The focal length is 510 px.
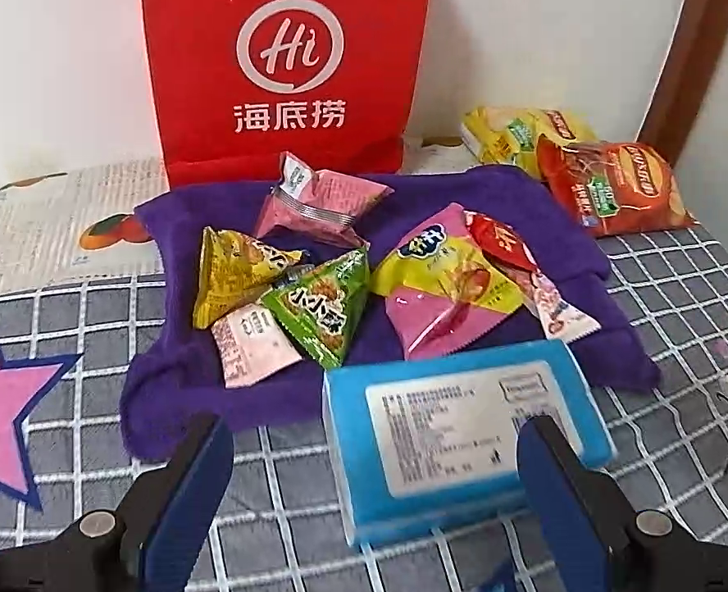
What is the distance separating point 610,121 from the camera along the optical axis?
0.67 meters

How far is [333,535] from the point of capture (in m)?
0.27

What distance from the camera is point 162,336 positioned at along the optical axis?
316 mm

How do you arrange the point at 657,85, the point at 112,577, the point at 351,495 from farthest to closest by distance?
the point at 657,85, the point at 351,495, the point at 112,577

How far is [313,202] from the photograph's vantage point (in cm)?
38.7

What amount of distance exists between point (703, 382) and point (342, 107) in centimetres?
39.2

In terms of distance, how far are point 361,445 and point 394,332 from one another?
12.7 cm

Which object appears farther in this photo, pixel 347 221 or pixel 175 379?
pixel 347 221

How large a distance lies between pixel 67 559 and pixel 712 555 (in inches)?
4.23

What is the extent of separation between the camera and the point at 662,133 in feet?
2.17

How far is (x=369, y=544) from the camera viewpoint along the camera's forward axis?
26.2 centimetres

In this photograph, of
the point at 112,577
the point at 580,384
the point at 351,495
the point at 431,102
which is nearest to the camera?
the point at 112,577

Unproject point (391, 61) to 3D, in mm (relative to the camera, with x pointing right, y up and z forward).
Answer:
(22, 195, 389)

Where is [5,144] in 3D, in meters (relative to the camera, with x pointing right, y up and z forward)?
(-0.393, 0.164, 0.432)

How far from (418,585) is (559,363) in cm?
15.7

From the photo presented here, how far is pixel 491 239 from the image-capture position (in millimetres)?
369

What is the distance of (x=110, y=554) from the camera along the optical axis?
68 millimetres

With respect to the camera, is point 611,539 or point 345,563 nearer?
point 611,539

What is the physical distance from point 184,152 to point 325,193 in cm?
13.5

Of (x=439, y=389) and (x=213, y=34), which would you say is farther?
(x=213, y=34)

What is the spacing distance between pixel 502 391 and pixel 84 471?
26.2cm

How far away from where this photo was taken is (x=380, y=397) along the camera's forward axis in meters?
0.27

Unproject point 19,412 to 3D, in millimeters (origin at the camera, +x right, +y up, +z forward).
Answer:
(-243, -82, 288)
